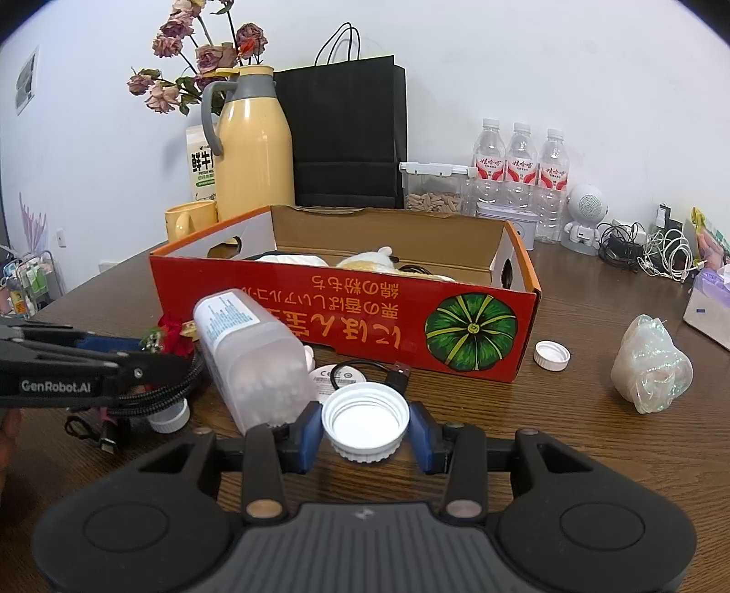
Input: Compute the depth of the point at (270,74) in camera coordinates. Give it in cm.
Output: 42.8cm.
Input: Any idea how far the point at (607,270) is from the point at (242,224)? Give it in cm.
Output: 56.6cm.
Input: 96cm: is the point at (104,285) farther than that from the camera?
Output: No.
